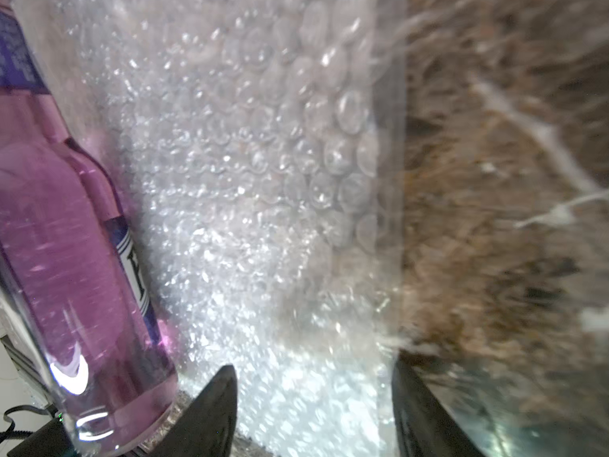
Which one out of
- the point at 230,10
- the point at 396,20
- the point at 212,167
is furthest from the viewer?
the point at 212,167

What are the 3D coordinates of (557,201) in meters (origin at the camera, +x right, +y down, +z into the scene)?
(0.058, -0.006, 0.059)

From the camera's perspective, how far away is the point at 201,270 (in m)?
0.136

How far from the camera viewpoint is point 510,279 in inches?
2.72

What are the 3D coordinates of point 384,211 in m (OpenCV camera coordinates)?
(0.024, -0.005, 0.080)

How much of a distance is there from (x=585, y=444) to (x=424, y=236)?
2.76 inches

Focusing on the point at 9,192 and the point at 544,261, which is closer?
the point at 544,261

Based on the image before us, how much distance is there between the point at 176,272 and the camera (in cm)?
14.9

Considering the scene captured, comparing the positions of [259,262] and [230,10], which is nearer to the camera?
[230,10]

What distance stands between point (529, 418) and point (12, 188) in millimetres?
203

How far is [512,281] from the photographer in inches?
2.71

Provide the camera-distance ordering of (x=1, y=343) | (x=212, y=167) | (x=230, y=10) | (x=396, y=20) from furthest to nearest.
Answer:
(x=1, y=343)
(x=212, y=167)
(x=230, y=10)
(x=396, y=20)

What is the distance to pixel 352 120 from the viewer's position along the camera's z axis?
7.6 centimetres

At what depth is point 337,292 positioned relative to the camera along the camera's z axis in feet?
0.324

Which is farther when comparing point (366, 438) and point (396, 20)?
point (366, 438)

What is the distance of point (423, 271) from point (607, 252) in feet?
0.131

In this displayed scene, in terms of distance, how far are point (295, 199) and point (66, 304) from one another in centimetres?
12.1

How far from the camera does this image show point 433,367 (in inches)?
3.50

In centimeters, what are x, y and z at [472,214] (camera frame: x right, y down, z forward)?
(4.4, -0.3, 6.9)

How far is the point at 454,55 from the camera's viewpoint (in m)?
0.060

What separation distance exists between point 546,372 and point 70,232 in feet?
0.614

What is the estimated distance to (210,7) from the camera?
8.7 cm

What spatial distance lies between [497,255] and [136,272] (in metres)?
0.167
